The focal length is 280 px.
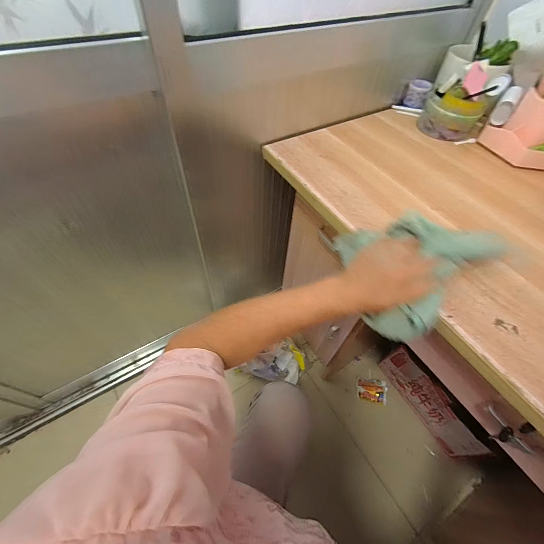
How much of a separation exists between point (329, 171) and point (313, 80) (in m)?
0.185

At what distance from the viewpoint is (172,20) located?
35.8cm

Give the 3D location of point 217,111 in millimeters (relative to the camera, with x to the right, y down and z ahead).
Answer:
(-95, -279, 479)

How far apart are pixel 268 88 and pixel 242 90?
0.057 m

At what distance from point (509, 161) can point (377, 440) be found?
0.858 meters

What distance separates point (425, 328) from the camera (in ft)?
1.142

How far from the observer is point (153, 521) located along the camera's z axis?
16.1 cm

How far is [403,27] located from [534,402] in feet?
2.347

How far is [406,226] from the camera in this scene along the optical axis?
0.398 m

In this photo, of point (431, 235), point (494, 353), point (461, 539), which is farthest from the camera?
point (461, 539)

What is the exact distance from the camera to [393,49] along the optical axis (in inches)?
23.68

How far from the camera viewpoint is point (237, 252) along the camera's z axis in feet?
2.642

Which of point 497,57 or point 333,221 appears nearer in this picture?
point 333,221

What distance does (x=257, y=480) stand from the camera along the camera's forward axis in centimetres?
44.2

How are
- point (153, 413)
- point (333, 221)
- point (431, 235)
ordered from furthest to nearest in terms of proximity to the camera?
point (333, 221) → point (431, 235) → point (153, 413)

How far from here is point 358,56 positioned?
55.6 centimetres

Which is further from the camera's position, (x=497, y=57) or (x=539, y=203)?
(x=497, y=57)

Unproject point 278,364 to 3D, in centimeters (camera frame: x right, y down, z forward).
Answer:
(2.4, 33.3, 99.1)

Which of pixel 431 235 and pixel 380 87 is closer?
pixel 431 235

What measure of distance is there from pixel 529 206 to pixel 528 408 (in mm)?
376

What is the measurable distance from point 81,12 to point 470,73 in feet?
2.233

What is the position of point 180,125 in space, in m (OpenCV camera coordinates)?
(-0.152, -0.243, 0.457)

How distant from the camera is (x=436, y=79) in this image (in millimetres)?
675
